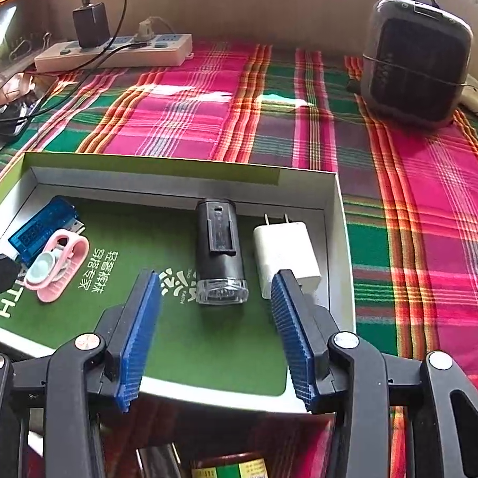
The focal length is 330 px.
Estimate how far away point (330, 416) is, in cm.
12.8
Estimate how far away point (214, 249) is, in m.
0.178
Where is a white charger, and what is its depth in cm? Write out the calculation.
Position in the image: (284, 246)
Opposite edges: (256, 258), (313, 250)
Span in pixels = sqrt((313 - 256)**2 + (258 - 250)**2) = 58 px
Real span ~ 3.3 cm
Depth = focal length * real span / span in pixels = 330 * 3.3 / 58 = 18.8 cm
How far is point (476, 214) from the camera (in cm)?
21.5
